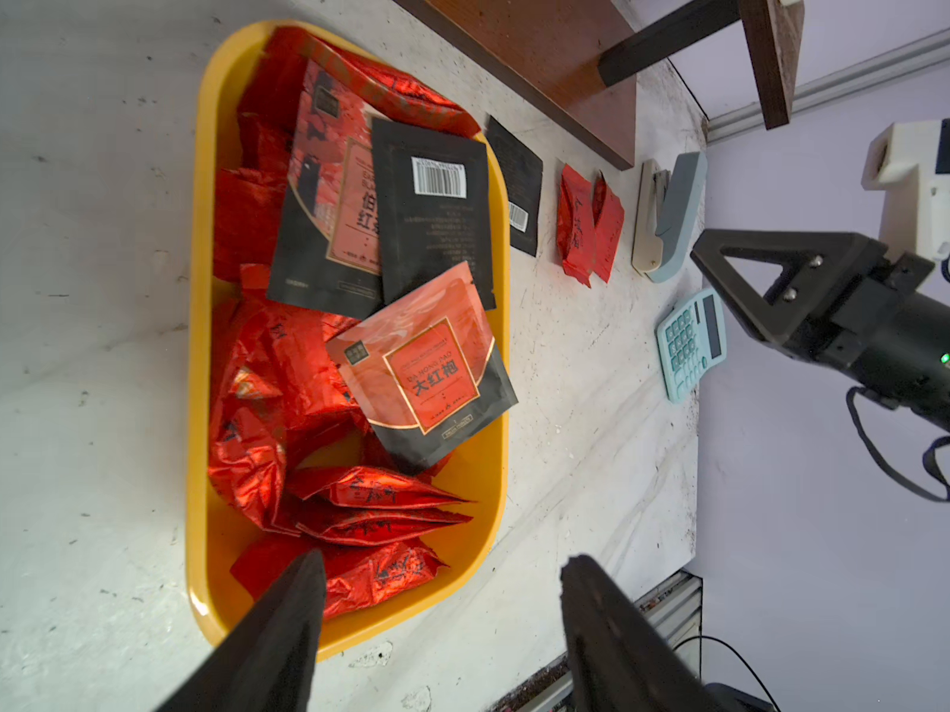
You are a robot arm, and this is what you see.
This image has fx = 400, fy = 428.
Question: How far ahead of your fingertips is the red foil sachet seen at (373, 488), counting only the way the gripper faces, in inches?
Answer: 3.3

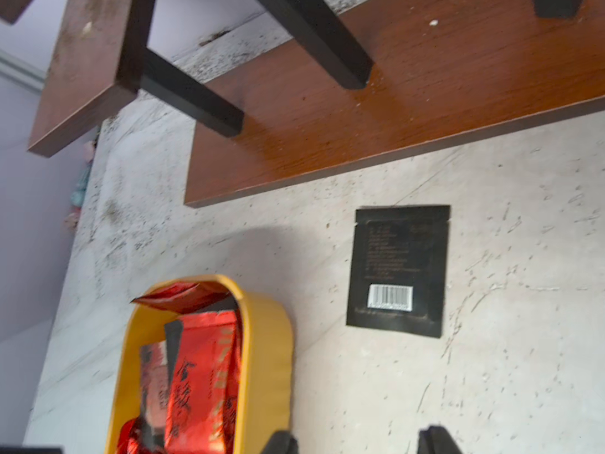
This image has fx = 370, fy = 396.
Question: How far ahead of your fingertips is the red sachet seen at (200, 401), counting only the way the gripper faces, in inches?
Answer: 4.6

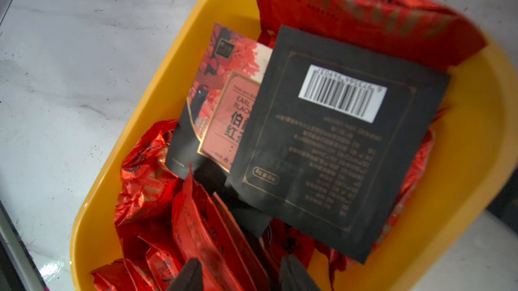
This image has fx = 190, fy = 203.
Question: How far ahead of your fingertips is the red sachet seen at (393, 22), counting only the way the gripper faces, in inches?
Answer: 1.3

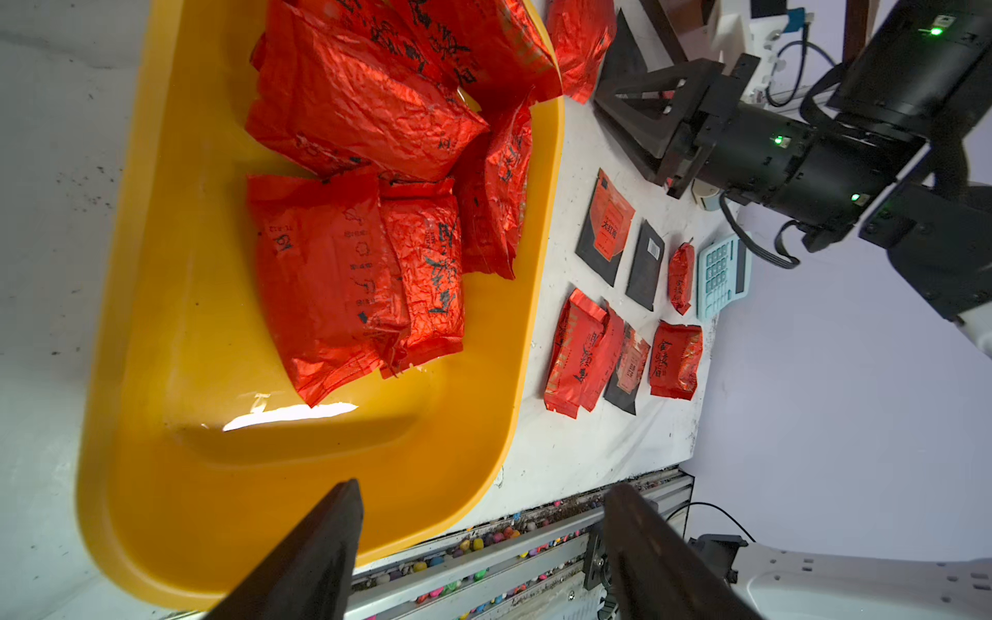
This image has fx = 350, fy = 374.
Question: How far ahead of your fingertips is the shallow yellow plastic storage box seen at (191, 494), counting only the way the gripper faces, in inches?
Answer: 1.2

